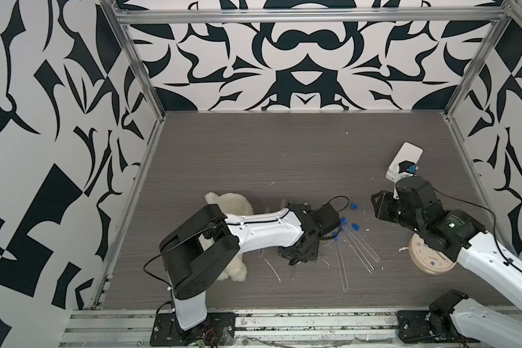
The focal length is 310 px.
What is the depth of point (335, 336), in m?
0.749
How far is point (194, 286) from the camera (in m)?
0.465
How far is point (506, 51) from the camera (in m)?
0.999
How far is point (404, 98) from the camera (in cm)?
123.4
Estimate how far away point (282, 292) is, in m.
0.815
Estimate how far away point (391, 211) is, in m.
0.696
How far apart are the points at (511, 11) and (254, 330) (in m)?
1.139
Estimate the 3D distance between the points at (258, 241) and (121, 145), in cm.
70.8
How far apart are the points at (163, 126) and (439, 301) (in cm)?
106.9
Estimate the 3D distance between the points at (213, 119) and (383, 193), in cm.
79.4
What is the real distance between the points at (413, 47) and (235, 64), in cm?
62.7
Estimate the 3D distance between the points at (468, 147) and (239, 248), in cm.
105.1
